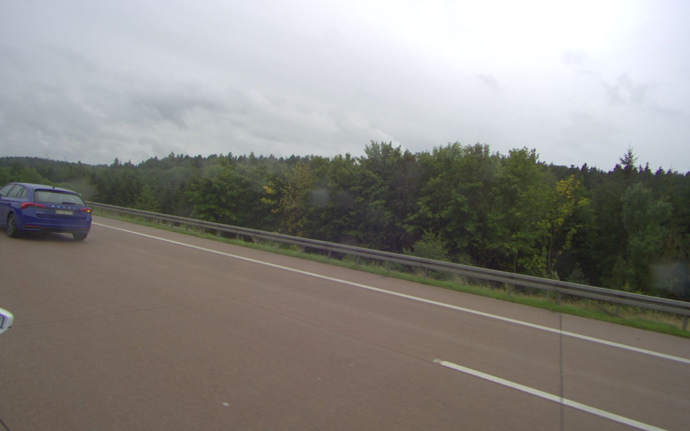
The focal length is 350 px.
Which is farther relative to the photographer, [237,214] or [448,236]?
[237,214]

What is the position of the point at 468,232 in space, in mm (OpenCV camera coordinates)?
(14293, 877, 41559)

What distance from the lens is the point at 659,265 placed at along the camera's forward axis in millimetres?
30458

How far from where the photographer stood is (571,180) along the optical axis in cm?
3469

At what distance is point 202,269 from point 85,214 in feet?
11.4

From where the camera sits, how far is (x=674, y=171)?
37.8 metres

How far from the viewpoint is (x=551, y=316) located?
28.3 ft

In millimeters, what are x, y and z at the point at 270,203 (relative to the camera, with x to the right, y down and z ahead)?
(-11284, -3142, 52223)

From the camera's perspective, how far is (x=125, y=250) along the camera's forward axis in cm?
985

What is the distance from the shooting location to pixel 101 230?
367 inches

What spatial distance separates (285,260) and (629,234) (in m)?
35.9

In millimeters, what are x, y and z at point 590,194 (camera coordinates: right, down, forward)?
(27451, -3364, 39847)

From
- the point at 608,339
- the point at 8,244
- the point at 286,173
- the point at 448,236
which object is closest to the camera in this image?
the point at 608,339

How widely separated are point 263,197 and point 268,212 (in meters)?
2.39

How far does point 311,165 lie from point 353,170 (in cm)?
775

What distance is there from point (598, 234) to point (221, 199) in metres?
49.9

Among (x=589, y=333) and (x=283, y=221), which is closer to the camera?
(x=589, y=333)

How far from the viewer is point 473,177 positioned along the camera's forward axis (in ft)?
119

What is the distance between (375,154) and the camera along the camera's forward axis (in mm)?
44775

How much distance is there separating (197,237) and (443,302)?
1270cm

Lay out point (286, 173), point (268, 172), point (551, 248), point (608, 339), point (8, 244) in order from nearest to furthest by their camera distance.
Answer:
point (608, 339) < point (8, 244) < point (551, 248) < point (286, 173) < point (268, 172)

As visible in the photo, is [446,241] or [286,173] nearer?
[446,241]

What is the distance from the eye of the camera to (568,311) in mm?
9472
